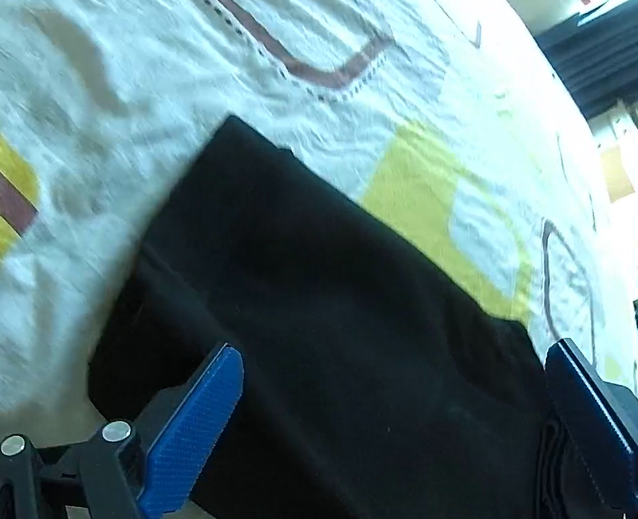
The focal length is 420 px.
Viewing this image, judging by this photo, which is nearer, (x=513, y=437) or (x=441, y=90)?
(x=513, y=437)

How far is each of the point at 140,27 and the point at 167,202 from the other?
0.379ft

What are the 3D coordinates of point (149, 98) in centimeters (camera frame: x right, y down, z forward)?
(-9.0, -7.9, 18.8)

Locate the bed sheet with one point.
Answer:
(60, 20)

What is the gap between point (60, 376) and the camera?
0.128 m

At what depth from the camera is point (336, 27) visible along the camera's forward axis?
13.07 inches

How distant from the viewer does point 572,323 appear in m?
0.506

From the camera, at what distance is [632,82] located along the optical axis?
2.322 metres

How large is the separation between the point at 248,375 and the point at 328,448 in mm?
50

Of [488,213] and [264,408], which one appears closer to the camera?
[264,408]

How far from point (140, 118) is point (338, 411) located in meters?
0.169

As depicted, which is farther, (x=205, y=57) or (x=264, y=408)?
(x=205, y=57)

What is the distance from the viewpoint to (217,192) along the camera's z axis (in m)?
0.180

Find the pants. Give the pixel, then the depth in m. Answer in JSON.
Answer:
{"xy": [329, 336], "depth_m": 0.199}

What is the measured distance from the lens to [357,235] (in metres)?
0.223

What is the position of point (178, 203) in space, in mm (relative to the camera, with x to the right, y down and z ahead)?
(-61, -23, 170)

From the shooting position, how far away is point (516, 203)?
19.15 inches

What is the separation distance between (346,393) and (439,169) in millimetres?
250

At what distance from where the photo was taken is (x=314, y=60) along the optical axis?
29.3 centimetres
